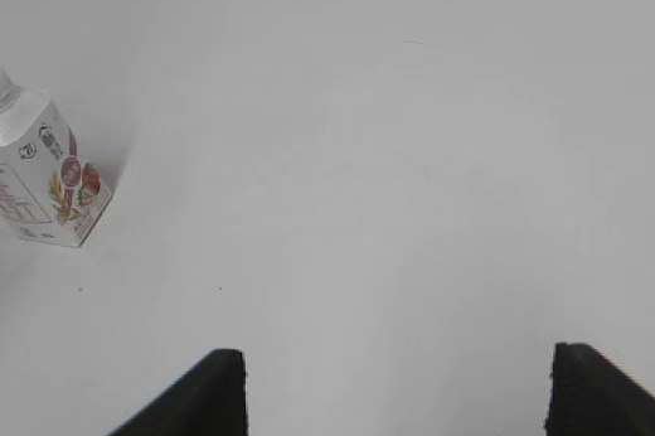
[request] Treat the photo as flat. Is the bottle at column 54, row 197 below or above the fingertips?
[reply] above
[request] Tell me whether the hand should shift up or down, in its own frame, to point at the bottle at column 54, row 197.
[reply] down
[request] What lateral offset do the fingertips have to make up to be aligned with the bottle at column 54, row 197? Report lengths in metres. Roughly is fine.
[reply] 0.22 metres left
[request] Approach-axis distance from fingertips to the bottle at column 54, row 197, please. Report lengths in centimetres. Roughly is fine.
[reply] 30 centimetres
